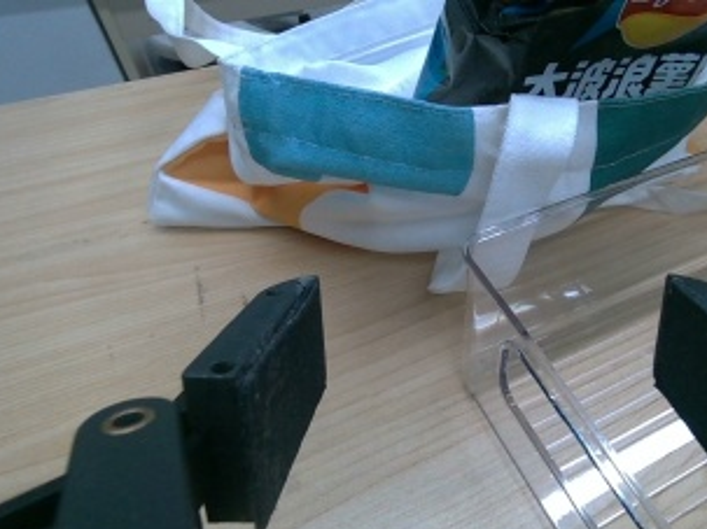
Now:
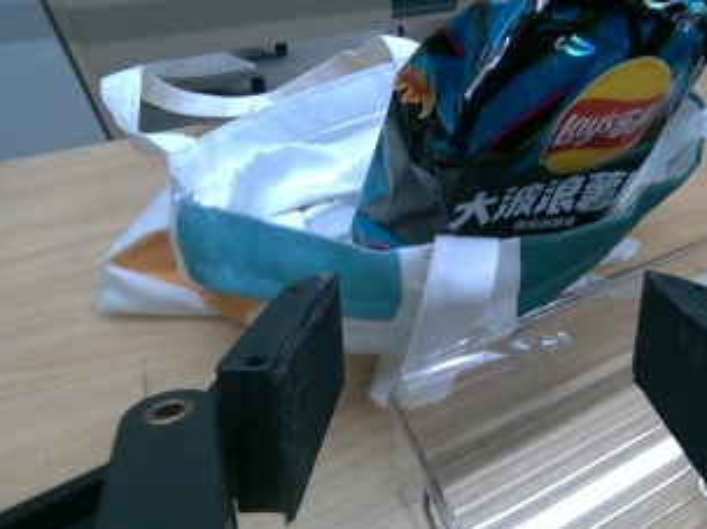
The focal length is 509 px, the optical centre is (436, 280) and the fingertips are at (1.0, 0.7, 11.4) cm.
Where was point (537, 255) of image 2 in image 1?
[614, 122]
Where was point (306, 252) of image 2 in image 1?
[375, 114]
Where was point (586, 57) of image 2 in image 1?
out of view
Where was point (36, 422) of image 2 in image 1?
[96, 321]
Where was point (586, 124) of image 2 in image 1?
out of view
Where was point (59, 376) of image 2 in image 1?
[115, 281]
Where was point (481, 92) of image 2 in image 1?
out of view
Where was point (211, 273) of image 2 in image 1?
[274, 146]
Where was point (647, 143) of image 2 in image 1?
out of view
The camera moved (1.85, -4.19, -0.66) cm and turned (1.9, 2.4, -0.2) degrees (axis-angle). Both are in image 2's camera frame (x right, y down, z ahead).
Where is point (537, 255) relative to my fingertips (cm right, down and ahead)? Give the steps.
Same point in image 1: (614, 122)
Lens distortion: small
Without the rotation = (614, 122) rotated by (-1.9, -2.4, 0.2) degrees = (589, 143)
Parallax in y = 143 − 255 = -112 px
Pixels from centre = 143 − 280 = -137 px
Depth = (focal length × move down − pixels from centre × move ahead) ÷ parallax = (509 × (-4.19) − (-137) × (-0.66)) ÷ (-112) = (-2132.71 − 90.42) ÷ (-112) = -2223.13 ÷ (-112) = 19.8 cm
Right of the camera = (x − centre x) × depth ÷ focal length = (537 − 436) × 19.8 ÷ 509 = 3.9 cm
Down from the camera = (y − centre y) × depth ÷ focal length = (255 − 280) × 19.8 ÷ 509 = -1.0 cm
From the fingertips = (right, down, depth) − fingertips = (3.9, -1.0, 19.8) − (1.0, 0.7, 11.4) = (2.9, -1.7, 8.4) cm
Between the fingers? no
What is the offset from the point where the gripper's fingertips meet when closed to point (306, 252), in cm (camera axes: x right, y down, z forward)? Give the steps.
Same point in image 1: (375, 114)
Lens distortion: small
Without the rotation = (375, 114) rotated by (-1.9, -2.4, 0.2) degrees = (355, 131)
Parallax in y = 131 − 252 = -121 px
Pixels from centre = 131 − 280 = -149 px
Depth = (focal length × move down − pixels from centre × move ahead) ÷ parallax = (509 × (-4.19) − (-149) × (-0.66)) ÷ (-121) = (-2132.71 − 98.34) ÷ (-121) = -2231.05 ÷ (-121) = 18.4 cm
Right of the camera = (x − centre x) × depth ÷ focal length = (306 − 436) × 18.4 ÷ 509 = -4.7 cm
Down from the camera = (y − centre y) × depth ÷ focal length = (252 − 280) × 18.4 ÷ 509 = -1.0 cm
From the fingertips = (right, down, depth) − fingertips = (-4.7, -1.0, 18.4) − (1.0, 0.7, 11.4) = (-5.7, -1.7, 7.0) cm
Between the fingers? no
